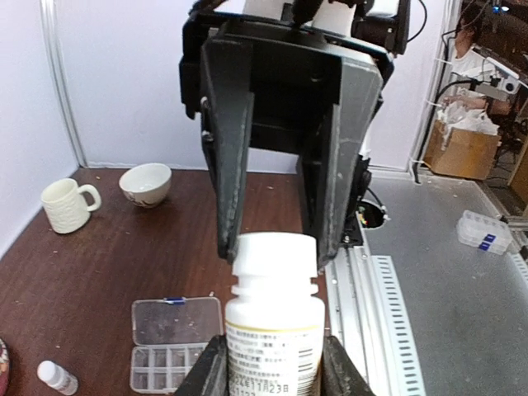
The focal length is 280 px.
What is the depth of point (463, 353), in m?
0.319
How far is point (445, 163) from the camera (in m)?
0.699
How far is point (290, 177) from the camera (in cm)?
68.8
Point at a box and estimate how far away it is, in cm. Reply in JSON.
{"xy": [466, 157], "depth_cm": 67.7}
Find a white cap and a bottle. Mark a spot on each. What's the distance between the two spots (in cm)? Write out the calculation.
White cap: pixel (286, 255), depth ≈ 7.9 cm
Bottle: pixel (274, 319), depth ≈ 7.3 cm
Offset in the image plane ≈ 1.8 cm
Depth offset = 7.9 − 7.3 = 0.6 cm
Straight-line distance = √(offset in the image plane² + depth offset²) = √(1.8² + 0.6²) = 1.9 cm
